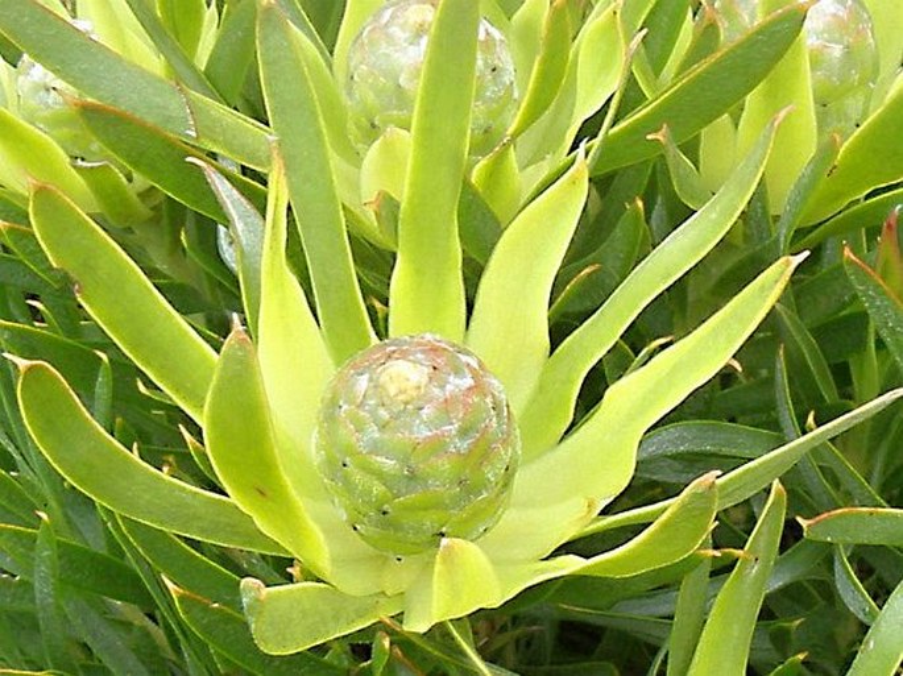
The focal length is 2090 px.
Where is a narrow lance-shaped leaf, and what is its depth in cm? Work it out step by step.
Pixel: (302, 390)
Opposite edges: (274, 153), (342, 584)
Size in pixels = sqrt((342 - 274)^2 + (584 - 153)^2) = 436 px
True size ≈ 4.1 cm
Distance from the camera = focal length * true size / size in pixels = 2090 * 4.1 / 436 = 19.7 cm
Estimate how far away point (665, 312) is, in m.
0.229
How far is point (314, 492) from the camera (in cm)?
19.7
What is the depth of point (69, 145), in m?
0.223
